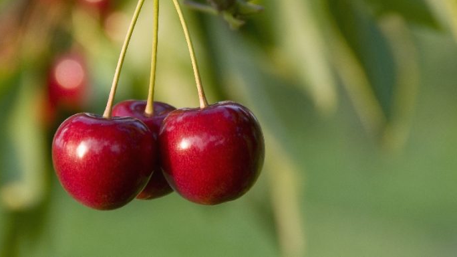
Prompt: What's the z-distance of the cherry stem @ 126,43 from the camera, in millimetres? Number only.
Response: 272

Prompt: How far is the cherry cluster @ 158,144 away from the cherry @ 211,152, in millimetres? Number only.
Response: 16

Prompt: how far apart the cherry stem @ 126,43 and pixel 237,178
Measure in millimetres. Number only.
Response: 44

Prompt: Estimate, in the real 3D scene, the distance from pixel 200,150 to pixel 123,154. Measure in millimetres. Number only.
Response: 18

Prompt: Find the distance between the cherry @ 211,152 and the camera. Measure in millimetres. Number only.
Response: 258

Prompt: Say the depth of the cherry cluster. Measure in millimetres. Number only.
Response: 268

